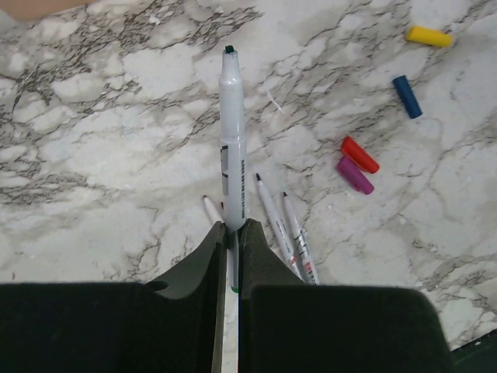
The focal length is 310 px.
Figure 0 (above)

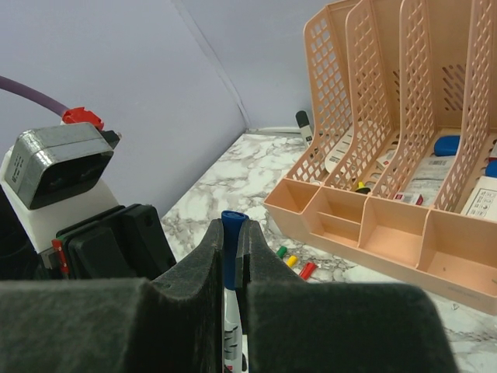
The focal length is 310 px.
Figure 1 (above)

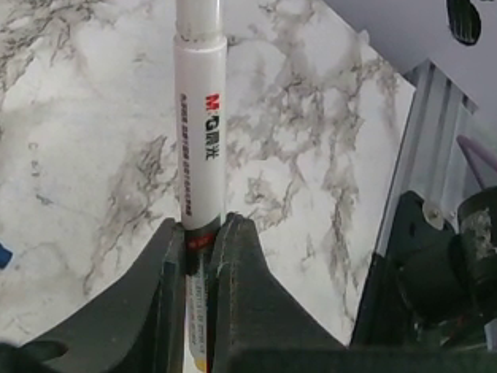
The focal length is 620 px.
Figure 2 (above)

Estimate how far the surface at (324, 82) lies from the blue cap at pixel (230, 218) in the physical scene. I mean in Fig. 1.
It comes to 0.498 m.
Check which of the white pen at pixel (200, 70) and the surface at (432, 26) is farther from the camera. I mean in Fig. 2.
The surface at (432, 26).
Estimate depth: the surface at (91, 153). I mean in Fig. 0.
Maybe 0.251 m.
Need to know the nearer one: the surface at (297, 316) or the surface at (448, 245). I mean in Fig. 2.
The surface at (297, 316), by the look of it.
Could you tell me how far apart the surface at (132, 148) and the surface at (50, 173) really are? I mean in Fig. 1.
About 0.633 m apart.
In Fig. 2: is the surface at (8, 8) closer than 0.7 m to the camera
yes
